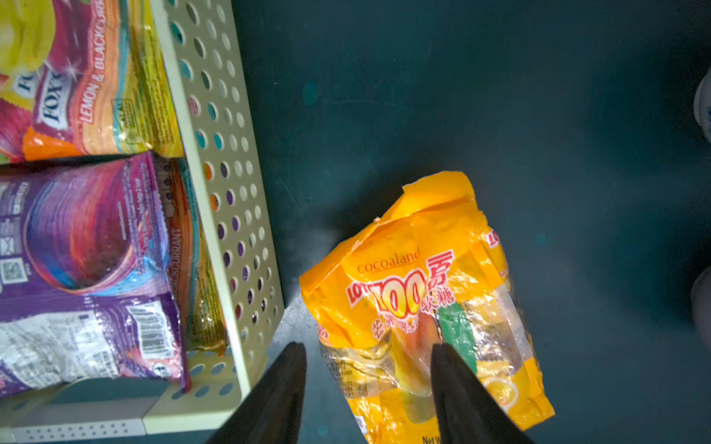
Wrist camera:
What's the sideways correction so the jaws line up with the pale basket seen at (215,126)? 0.081 m left.
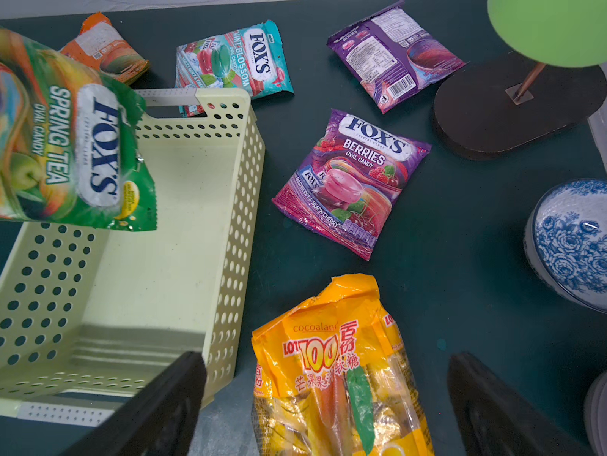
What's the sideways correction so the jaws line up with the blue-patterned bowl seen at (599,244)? 0.287 m right.
